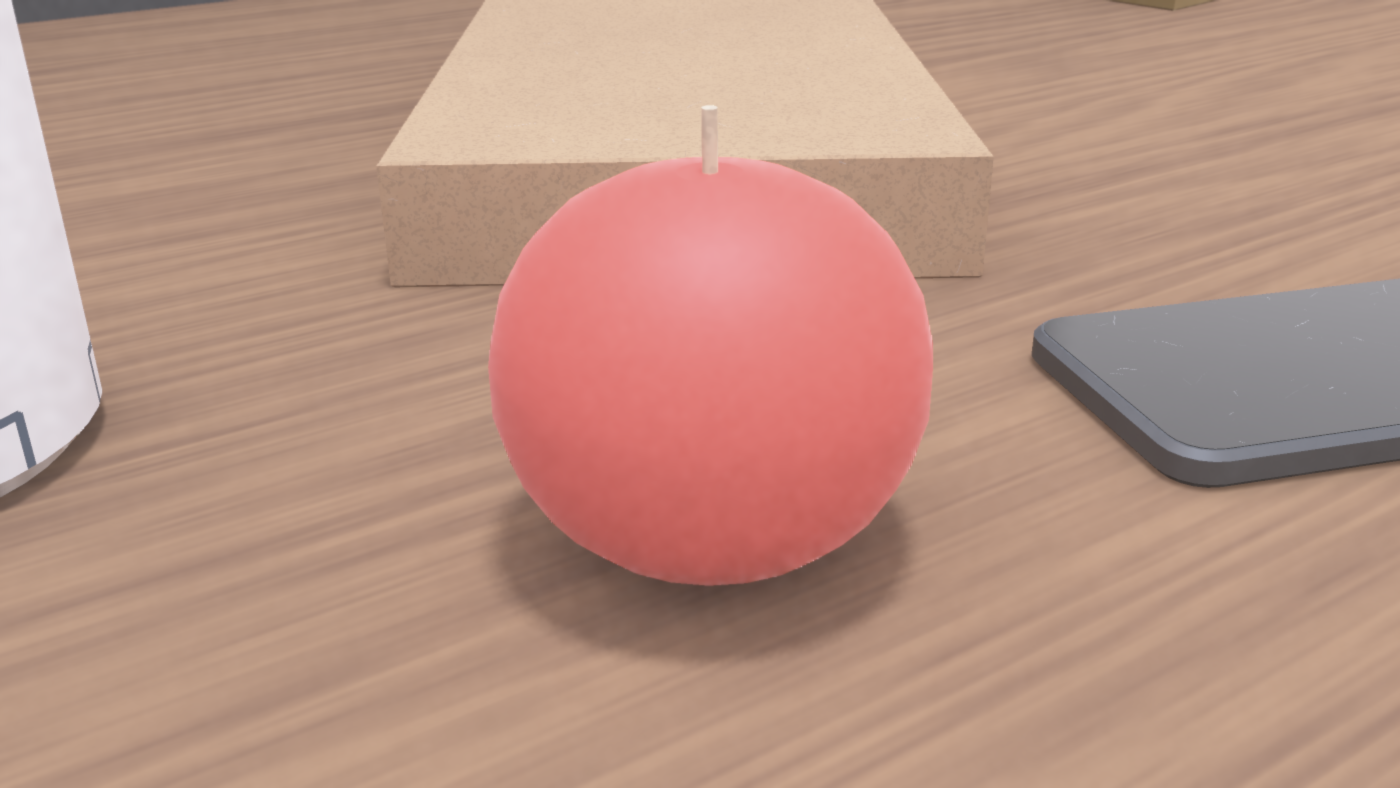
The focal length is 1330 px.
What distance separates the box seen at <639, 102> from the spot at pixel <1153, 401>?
The segment joining the box seen at <639, 102> and the spot at pixel <1153, 401> has a length of 0.181 metres.
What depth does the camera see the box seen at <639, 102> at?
From the viewpoint of this photo, the box seen at <639, 102> is 0.384 metres away.
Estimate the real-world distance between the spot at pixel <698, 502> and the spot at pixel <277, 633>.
The distance separating the spot at pixel <698, 502> and the spot at pixel <277, 633> is roughly 0.075 metres.
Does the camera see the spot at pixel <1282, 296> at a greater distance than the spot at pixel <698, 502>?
Yes.
